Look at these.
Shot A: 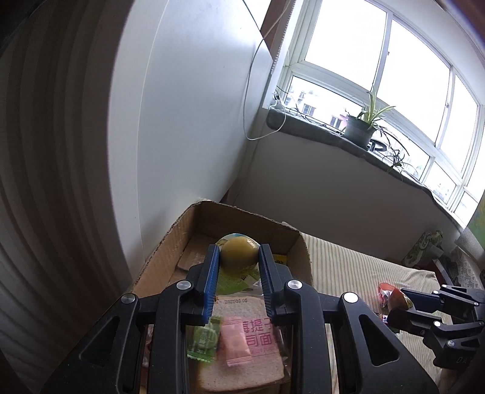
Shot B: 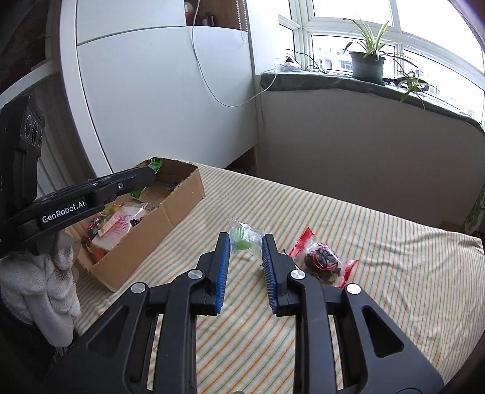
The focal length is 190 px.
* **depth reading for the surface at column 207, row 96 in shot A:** 23.6 centimeters
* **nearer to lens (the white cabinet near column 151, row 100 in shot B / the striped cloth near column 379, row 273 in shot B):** the striped cloth
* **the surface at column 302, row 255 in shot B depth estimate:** 21.1 centimeters
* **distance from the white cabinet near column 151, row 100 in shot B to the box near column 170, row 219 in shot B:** 30.4 centimeters
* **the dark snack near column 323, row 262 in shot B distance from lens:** 19.1 centimeters
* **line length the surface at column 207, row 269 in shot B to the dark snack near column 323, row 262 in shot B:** 16.2 centimeters
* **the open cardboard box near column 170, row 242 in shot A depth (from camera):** 19.9 centimeters
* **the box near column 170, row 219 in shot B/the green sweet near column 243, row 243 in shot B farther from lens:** the box
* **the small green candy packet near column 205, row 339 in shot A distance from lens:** 12.6 centimeters
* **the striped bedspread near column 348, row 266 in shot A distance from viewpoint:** 31.2 centimeters
